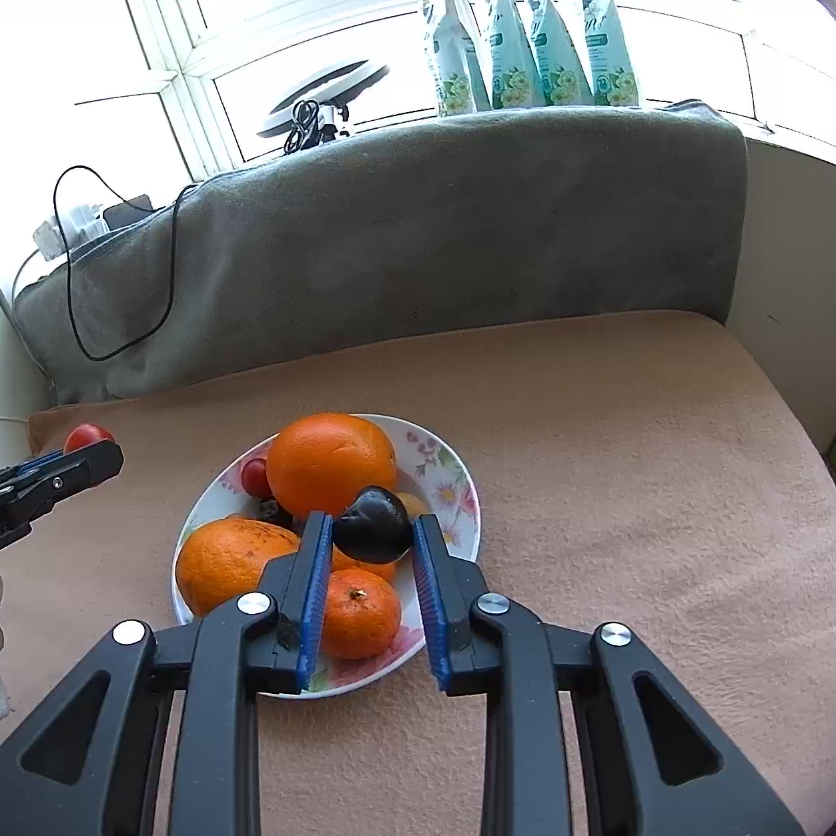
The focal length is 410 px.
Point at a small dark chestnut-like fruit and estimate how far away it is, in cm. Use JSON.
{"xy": [373, 531], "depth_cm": 11.7}
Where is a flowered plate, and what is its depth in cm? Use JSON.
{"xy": [432, 471], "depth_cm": 22.9}
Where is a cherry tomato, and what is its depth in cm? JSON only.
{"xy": [255, 471], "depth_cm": 25.3}
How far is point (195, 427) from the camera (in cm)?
37.5
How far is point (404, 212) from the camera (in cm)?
27.2
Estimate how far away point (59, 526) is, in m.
0.327
